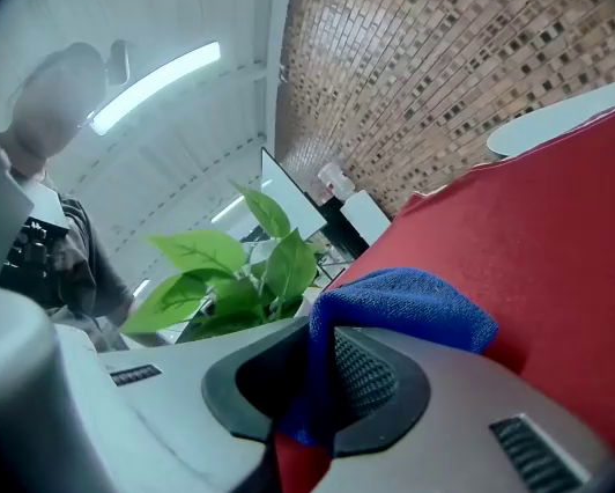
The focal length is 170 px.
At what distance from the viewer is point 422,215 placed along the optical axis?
34.5cm

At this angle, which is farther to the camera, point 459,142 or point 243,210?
point 243,210

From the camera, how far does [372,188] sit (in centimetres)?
207.8

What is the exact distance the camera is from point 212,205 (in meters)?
4.72

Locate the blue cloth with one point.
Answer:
(398, 306)

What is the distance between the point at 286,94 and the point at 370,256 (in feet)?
8.90

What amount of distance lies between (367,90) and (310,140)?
1319mm

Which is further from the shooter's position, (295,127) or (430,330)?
(295,127)

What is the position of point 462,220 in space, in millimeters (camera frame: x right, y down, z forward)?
(251, -38, 220)

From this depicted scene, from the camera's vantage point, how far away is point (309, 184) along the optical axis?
347.7cm

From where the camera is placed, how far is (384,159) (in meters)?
1.60

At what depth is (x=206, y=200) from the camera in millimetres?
4309

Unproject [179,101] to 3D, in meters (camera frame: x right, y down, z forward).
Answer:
(-1.770, -1.889, 1.615)

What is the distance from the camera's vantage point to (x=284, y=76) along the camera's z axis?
170.6 cm

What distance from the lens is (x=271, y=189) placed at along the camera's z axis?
2312 millimetres

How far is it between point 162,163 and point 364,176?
130.77 inches

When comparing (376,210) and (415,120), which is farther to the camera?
(376,210)

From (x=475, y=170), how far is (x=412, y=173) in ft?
4.86
